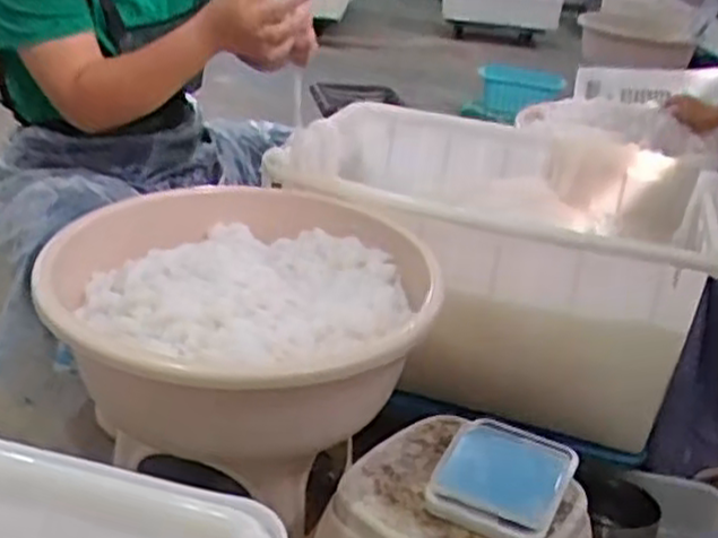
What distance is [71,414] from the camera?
3.713ft

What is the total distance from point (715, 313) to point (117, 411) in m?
0.860

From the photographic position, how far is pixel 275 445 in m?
0.946

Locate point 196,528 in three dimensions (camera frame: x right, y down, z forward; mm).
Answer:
(-111, 177, 582)

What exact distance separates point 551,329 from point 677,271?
0.183 meters

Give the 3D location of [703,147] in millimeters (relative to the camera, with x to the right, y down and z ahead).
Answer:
(677, -239, 1633)

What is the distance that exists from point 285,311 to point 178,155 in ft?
1.694

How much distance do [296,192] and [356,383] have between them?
395 millimetres

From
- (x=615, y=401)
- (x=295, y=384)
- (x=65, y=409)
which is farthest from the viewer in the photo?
(x=615, y=401)

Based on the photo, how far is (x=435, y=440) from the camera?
0.998 m

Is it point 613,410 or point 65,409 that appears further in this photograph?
point 613,410

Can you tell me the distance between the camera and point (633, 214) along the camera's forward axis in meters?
1.515

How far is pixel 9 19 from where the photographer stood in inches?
47.15

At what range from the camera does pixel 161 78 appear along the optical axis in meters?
1.178

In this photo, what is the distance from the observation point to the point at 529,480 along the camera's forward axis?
0.893 metres

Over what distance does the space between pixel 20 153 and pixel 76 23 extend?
0.230m

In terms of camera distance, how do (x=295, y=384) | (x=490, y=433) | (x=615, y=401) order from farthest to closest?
1. (x=615, y=401)
2. (x=490, y=433)
3. (x=295, y=384)

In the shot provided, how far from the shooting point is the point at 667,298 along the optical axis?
1118mm

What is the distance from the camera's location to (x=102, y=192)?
3.867 ft

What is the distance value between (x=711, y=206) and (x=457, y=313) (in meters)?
0.540

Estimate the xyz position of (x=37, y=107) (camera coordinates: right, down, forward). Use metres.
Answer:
(-0.465, -0.234, 1.247)

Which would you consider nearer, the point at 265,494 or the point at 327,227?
the point at 265,494
